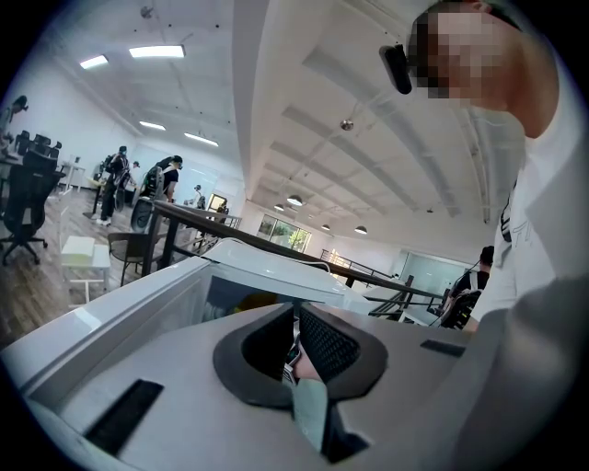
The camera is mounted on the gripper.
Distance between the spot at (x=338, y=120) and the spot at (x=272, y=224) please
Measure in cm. Close to 534.0 cm.
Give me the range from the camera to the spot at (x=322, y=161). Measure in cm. Looks like 425.7 cm.
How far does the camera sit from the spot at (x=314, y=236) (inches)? Looks like 288.6 in.
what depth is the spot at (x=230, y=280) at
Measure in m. 0.266 m or so.
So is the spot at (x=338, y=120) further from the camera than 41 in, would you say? yes
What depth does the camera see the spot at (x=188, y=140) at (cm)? It's about 405.5 cm away.
